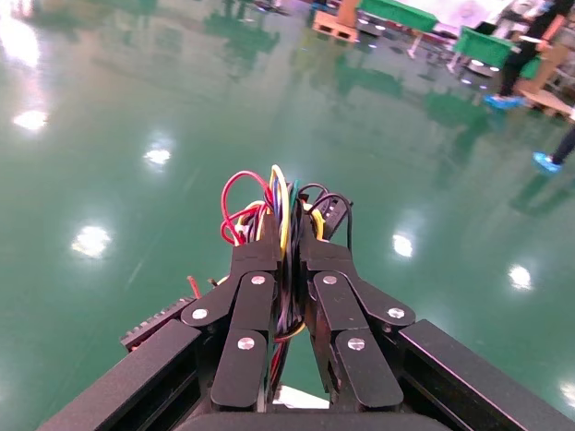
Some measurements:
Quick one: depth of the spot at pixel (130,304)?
Approx. 139.1 centimeters
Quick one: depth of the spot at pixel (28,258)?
Approx. 139.5 centimeters
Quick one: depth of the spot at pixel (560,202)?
Approx. 341.2 centimeters
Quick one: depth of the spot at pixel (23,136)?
Approx. 188.0 centimeters
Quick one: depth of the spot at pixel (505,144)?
Approx. 415.4 centimeters
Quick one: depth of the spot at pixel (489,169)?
Approx. 345.3 centimeters
